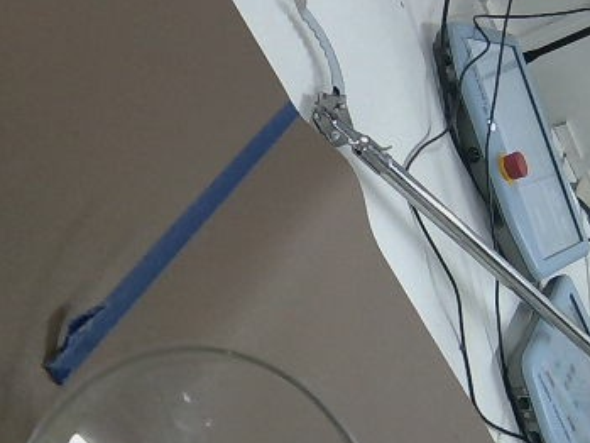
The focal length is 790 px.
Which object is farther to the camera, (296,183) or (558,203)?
(558,203)

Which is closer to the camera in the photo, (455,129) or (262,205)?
(262,205)

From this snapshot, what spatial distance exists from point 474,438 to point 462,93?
458 millimetres

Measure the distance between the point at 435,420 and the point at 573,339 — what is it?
404 mm

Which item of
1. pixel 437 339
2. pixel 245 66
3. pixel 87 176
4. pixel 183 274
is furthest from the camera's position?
pixel 437 339

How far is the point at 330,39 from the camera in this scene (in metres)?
0.715

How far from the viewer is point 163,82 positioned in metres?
0.355

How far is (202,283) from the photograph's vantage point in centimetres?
33.7

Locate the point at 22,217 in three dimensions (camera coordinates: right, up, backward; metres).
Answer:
(-0.096, 0.002, -0.273)

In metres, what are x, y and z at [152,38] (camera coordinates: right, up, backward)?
(-0.065, 0.084, -0.358)

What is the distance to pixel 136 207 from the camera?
319 millimetres

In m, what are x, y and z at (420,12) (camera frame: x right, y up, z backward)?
(0.138, 0.232, -0.895)

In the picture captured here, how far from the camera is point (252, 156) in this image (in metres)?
0.392

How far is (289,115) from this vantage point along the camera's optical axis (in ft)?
1.405

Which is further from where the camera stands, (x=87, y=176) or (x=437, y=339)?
(x=437, y=339)

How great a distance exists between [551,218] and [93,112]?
2.375ft

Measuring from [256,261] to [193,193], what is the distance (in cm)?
4.7

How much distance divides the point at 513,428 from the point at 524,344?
0.087m

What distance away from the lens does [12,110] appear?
0.283 m

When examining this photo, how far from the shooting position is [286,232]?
1.298 ft

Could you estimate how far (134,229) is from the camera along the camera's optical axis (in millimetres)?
315

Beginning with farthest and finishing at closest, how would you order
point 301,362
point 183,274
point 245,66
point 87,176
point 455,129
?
point 455,129
point 245,66
point 301,362
point 183,274
point 87,176

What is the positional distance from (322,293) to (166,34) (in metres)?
0.150
